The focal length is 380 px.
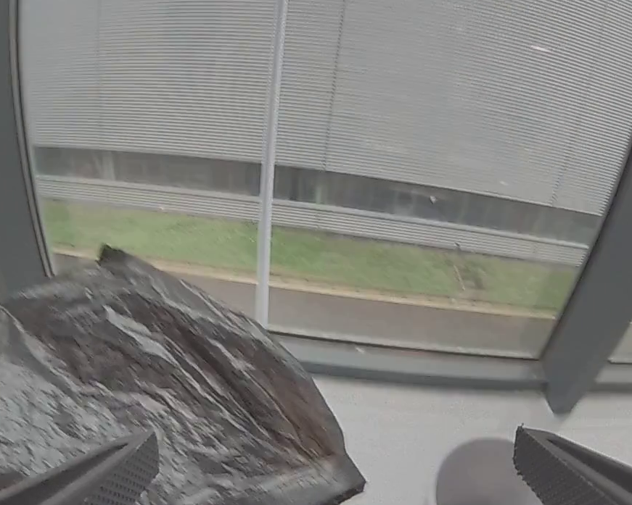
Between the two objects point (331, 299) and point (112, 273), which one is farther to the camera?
point (331, 299)

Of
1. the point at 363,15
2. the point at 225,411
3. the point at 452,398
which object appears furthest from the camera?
the point at 452,398

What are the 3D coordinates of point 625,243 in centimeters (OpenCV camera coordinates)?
(66.3, -1.8, 66.0)

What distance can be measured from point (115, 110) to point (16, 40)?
1.048 ft

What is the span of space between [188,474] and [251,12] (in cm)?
72.5

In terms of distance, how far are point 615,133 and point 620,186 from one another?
0.398 feet

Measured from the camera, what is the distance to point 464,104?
0.675 m

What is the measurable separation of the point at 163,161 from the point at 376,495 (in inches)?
32.15

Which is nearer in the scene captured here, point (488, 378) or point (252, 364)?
point (252, 364)

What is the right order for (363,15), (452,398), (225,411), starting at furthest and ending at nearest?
(452,398) > (363,15) > (225,411)

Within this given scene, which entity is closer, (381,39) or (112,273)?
(112,273)

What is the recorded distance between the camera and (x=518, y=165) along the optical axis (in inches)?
28.27

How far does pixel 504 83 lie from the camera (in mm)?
645

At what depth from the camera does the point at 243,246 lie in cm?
86.6

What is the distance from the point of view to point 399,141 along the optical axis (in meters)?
0.724

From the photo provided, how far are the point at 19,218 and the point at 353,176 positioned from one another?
83.4 centimetres

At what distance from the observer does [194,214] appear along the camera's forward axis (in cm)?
83.8

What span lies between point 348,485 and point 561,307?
2.882 ft

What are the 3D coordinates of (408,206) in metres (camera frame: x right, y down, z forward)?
(0.196, -0.097, 0.785)

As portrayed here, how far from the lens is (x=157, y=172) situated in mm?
797

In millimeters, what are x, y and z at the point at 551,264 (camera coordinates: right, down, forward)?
(567, 31, 816)

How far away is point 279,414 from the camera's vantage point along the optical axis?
0.888 feet

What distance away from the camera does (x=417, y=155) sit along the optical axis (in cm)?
73.3
